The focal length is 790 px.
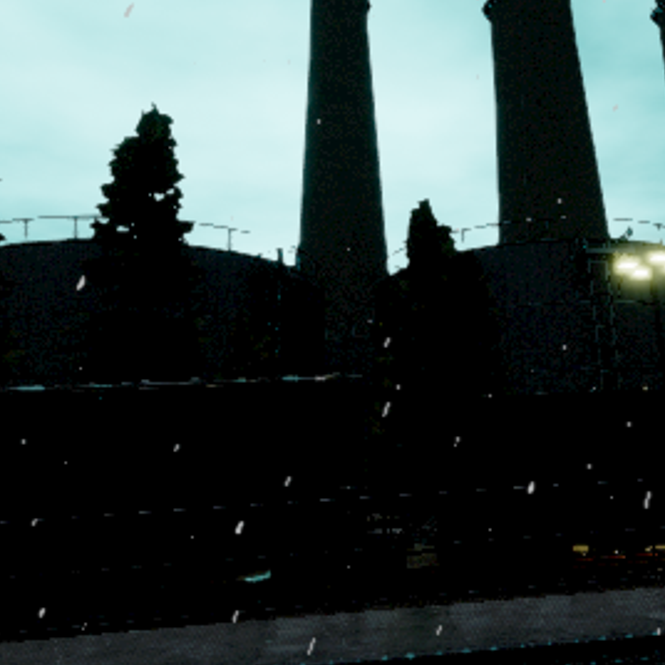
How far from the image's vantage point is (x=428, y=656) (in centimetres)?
1092

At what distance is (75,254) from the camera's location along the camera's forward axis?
34.9m

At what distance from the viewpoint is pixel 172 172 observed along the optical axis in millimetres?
30897

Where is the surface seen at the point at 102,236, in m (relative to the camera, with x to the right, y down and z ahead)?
(-7.88, -3.65, 30.54)

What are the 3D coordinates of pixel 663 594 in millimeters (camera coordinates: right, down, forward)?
(6451, 4986, 14806)

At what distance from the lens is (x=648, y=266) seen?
87.7ft

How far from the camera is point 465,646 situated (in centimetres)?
1140

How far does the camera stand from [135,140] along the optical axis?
3046 centimetres

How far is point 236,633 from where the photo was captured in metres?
14.7

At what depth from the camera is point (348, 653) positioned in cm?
1172

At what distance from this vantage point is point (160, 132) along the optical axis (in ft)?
101
